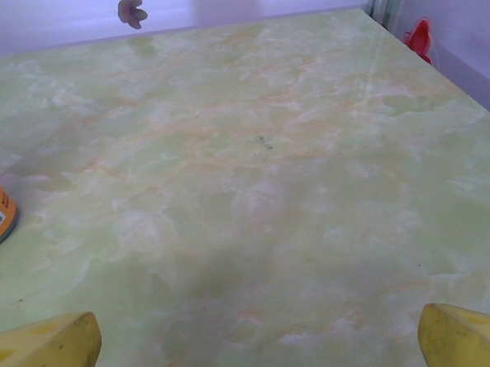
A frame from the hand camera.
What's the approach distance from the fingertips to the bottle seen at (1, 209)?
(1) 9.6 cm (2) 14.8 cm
1
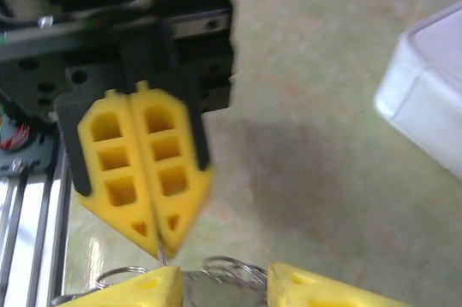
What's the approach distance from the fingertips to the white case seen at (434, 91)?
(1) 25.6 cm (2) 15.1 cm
1
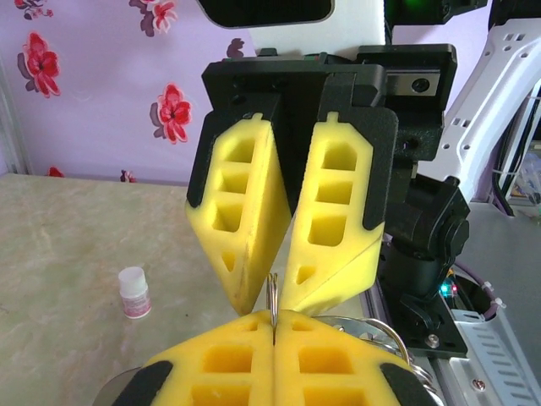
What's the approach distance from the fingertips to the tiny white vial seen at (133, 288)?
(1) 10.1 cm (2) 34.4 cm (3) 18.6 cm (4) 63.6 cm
3
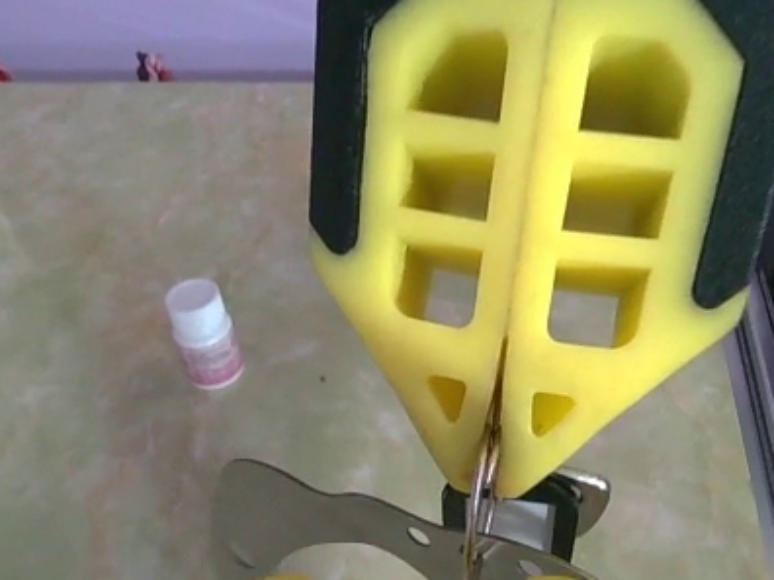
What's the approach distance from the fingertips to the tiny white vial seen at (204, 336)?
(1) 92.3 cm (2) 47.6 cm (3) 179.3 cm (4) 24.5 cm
4
